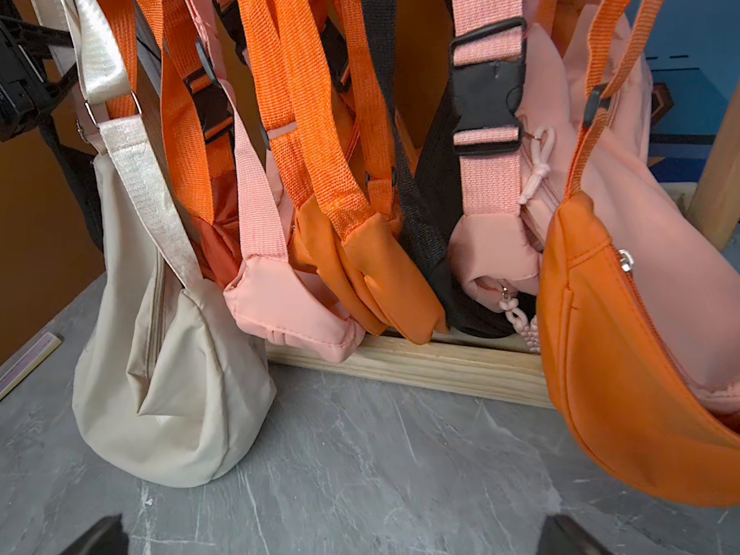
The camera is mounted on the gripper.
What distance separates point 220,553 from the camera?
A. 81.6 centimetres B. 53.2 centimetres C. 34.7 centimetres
C
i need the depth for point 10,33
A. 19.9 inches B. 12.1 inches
B
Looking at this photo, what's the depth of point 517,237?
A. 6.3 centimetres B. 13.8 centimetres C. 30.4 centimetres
C
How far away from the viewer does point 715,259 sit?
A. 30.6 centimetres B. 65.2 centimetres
A
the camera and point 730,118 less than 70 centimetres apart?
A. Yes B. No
A
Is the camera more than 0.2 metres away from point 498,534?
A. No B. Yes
B
